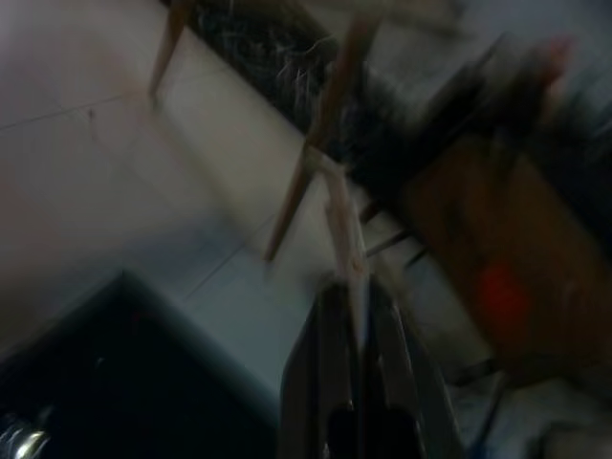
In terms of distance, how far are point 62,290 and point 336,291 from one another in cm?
93.5

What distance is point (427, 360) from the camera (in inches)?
2.99

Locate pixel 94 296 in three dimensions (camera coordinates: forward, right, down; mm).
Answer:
(865, -483, 152)

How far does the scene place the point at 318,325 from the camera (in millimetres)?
84

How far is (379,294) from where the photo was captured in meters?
0.09

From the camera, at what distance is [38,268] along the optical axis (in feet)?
2.75

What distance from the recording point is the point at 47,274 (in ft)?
2.76

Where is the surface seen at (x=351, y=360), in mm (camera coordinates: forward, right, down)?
(78, 8, 26)

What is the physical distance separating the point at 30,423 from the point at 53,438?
0.161 feet

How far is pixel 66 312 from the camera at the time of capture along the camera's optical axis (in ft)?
2.71

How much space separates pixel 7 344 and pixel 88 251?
241 millimetres

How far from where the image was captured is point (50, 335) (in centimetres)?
80.2

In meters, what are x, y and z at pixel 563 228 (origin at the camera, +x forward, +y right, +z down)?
(0.999, 0.655, -0.002)

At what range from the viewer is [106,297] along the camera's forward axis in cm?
87.6

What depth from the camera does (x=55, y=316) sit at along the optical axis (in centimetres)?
82.3
